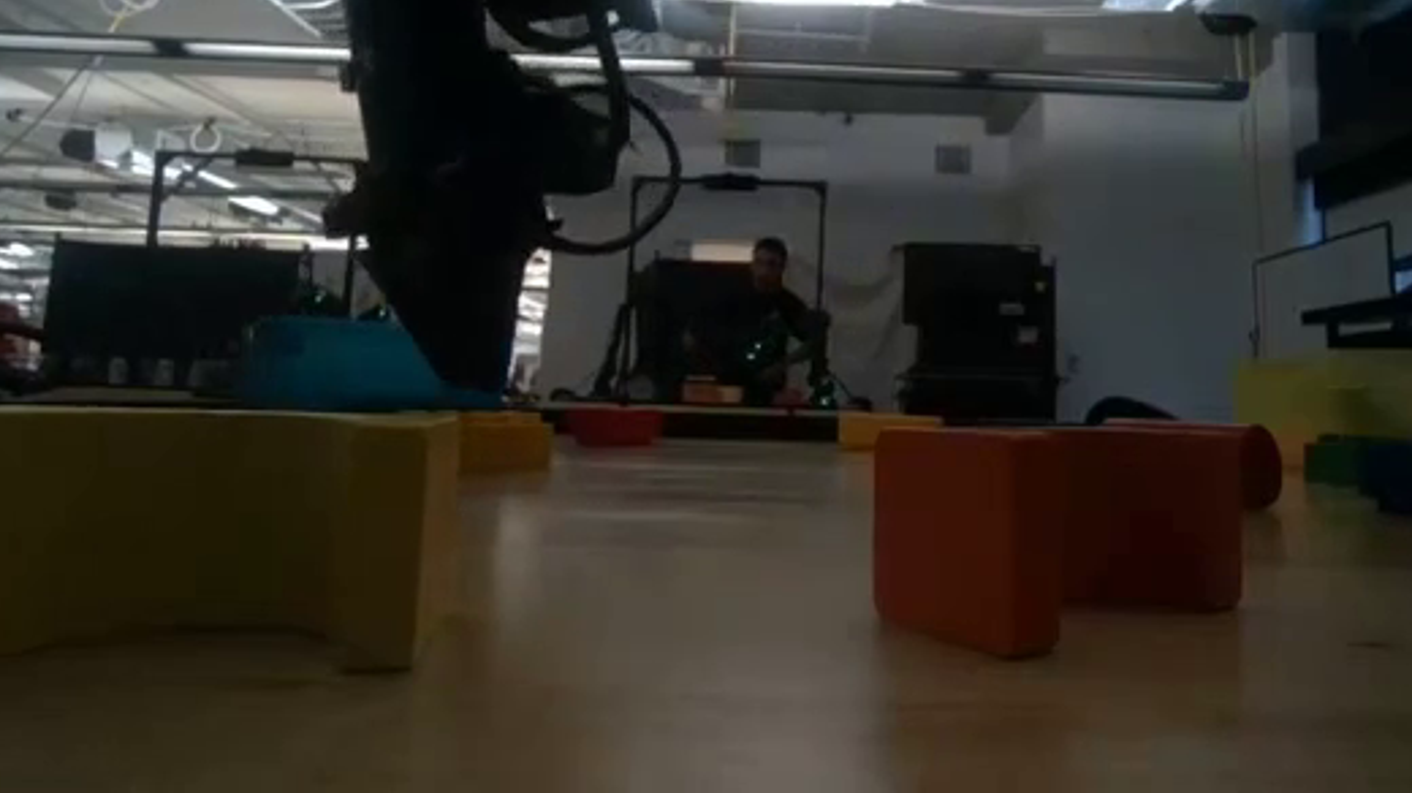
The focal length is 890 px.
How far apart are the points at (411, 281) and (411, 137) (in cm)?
7.2
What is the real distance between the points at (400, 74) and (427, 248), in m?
0.07
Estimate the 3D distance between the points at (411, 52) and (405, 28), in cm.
1.0
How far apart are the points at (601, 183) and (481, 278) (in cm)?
7.5
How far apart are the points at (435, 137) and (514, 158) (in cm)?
7.0
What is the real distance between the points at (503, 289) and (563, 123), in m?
0.08
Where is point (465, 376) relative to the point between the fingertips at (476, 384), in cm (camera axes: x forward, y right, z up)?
1.2, -1.0, 0.3
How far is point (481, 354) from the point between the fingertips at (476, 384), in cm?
2.9
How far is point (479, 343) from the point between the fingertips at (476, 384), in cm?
3.3
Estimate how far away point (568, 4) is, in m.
0.38
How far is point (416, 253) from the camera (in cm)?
35.3
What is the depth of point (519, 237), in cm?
37.4
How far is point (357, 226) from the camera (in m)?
0.45
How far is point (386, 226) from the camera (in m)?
0.40
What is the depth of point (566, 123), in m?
0.41
